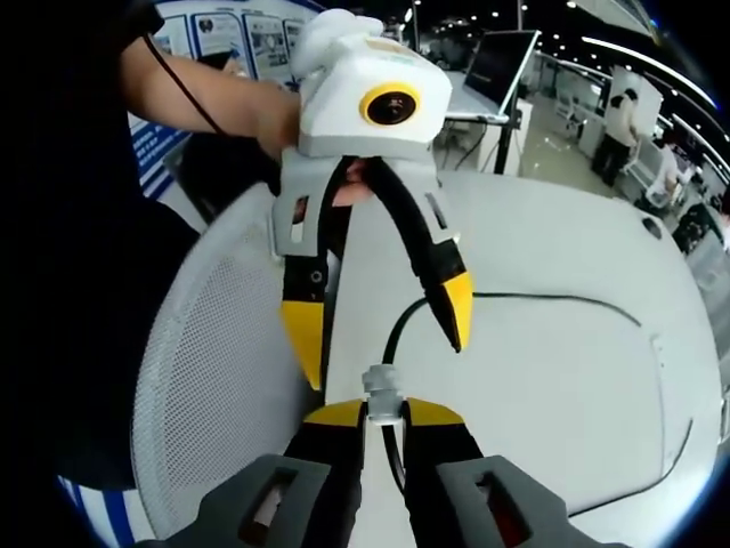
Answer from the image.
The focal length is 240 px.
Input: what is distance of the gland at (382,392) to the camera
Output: about 4 in
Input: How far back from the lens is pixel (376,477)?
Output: about 8 in
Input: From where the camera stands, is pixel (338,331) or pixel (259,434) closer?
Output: pixel (259,434)
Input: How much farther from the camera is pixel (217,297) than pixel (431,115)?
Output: about 5 in
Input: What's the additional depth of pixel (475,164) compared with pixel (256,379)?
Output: about 61 in
